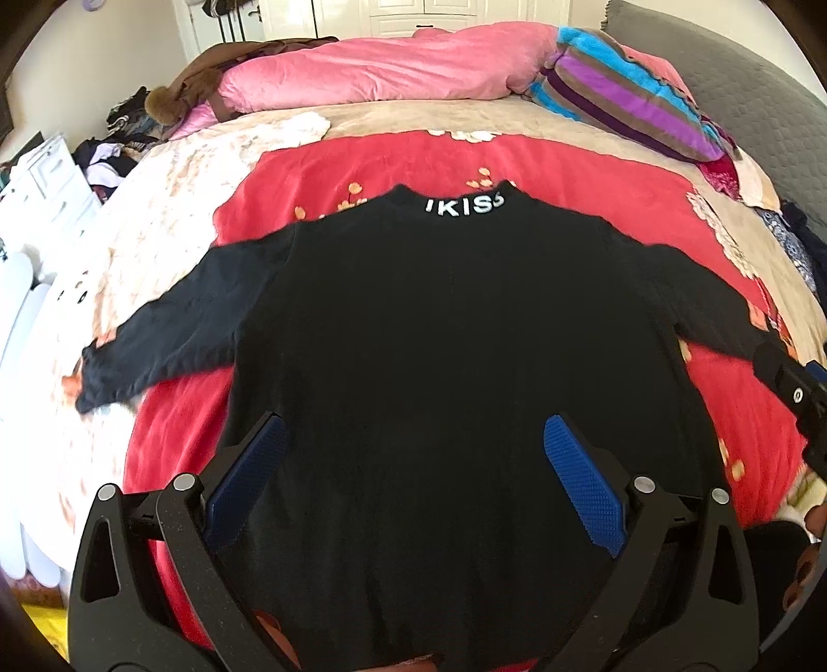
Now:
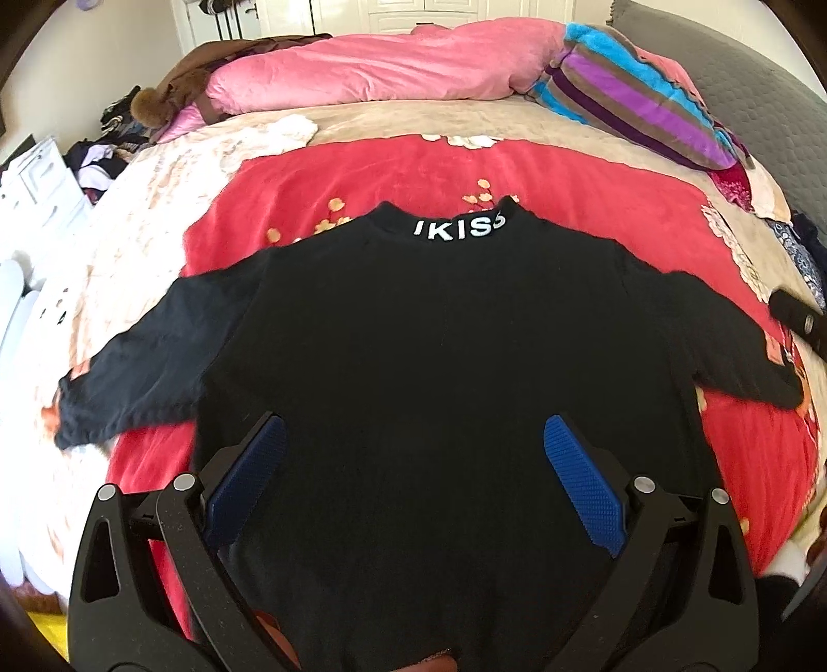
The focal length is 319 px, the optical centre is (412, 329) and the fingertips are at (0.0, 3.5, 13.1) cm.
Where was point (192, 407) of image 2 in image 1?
[229, 352]
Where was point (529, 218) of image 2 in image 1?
[524, 198]
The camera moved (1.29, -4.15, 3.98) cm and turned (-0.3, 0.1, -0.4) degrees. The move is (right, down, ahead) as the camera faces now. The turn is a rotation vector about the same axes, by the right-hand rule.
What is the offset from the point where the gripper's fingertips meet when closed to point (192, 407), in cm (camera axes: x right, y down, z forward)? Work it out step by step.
Match in image 1: (229, 352)
Lens distortion: too large to triangulate
Depth ≈ 19.6 cm
Right of the camera ≈ -16.9 cm
Down from the camera ≈ 6.0 cm
Offset = (right, down, depth) − fingertips = (-16.9, 6.0, 19.6) − (0.0, 3.5, 13.1) = (-16.9, 2.5, 6.5) cm
Would closing now pinch that exact spot? no
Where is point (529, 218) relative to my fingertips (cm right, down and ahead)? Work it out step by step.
Match in image 1: (524, 198)
Lens distortion: too large to triangulate
Depth ≈ 29.7 cm
Right of the camera ≈ 11.9 cm
Down from the camera ≈ -11.4 cm
Offset = (right, down, depth) − fingertips = (11.9, -11.4, 29.7) − (0.0, 3.5, 13.1) = (11.9, -14.9, 16.6) cm
Would closing now pinch that exact spot? no
